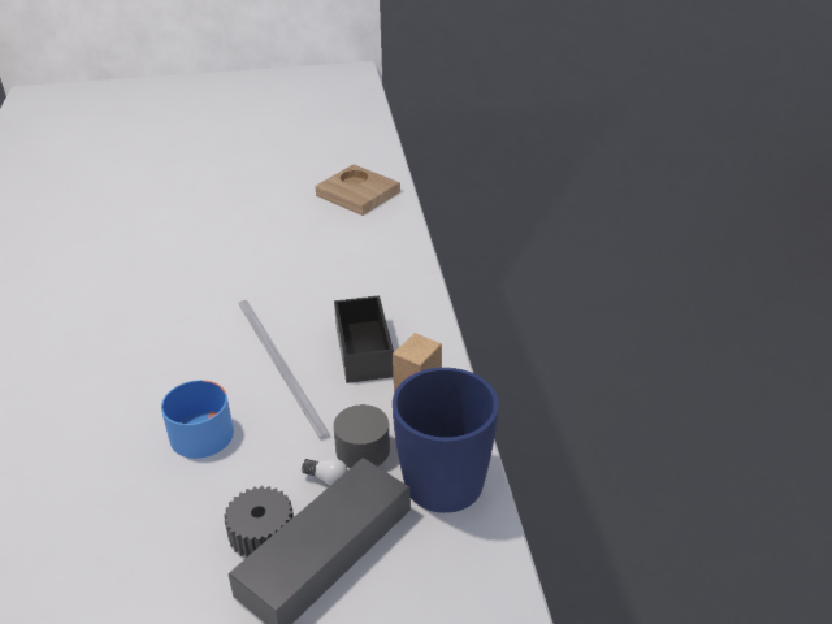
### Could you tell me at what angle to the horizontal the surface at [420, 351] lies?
1°

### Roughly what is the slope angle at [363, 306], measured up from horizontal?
88°

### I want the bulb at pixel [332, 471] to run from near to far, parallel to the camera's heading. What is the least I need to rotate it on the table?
73°

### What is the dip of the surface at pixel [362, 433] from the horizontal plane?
0°

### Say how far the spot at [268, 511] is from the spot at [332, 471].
2 inches

